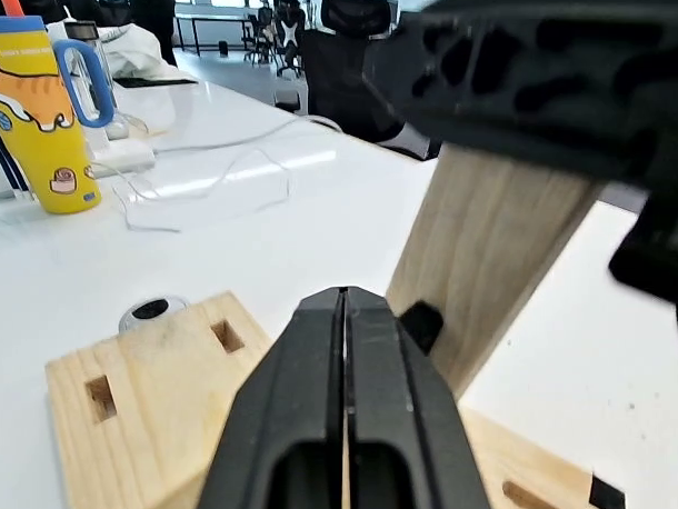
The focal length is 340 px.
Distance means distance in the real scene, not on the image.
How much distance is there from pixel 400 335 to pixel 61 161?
510mm

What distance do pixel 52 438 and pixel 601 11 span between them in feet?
1.037

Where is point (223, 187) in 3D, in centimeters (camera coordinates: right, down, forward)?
(-17.8, -10.3, 52.7)

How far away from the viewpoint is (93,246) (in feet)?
1.266

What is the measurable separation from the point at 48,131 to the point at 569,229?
1.700 feet

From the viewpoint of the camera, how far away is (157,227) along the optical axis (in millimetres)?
423

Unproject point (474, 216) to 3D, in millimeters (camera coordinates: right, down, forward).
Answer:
(38, -11, 95)

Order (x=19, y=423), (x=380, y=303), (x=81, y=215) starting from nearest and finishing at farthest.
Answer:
(x=380, y=303), (x=19, y=423), (x=81, y=215)

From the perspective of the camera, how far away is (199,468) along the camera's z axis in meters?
0.173

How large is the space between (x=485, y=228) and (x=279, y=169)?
0.540 metres

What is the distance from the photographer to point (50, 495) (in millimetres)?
179

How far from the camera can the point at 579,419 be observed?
0.230 metres

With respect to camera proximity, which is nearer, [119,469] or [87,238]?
[119,469]

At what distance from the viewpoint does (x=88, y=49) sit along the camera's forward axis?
426 mm

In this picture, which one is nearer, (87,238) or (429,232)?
(429,232)

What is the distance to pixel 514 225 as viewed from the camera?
0.288 ft

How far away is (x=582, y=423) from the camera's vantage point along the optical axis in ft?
0.746
